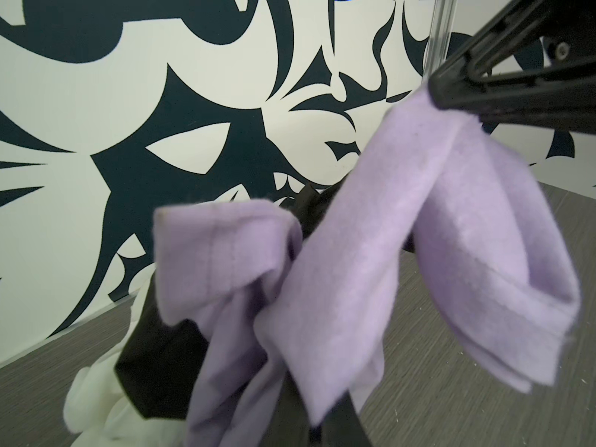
> Find the depth of point (530, 400). Tell me briefly.
About 232 mm.
> Please tell me whether point (568, 277) or point (412, 416) is farther from the camera. Answer in a sentence.
It would be point (412, 416).
> Looking at this photo, what's the depth of point (53, 313)? Tell me briefly.
Somewhere near 363 mm.
> Point (128, 33) is how far from the camera? Tell me briefly.
282 mm, roughly.
> I'd like the distance from the camera to point (23, 137). Answer in a sentence.
I'd say 277 mm.
> Point (158, 198) — depth? Answer in a sentence.
I'd say 381 mm.
> Please estimate how far point (23, 137) lies from point (530, 400). Tell me briefly.
About 570 mm.
> Distance between point (568, 277) and point (128, 33) please
Answer in a sentence.
My estimate is 406 mm.
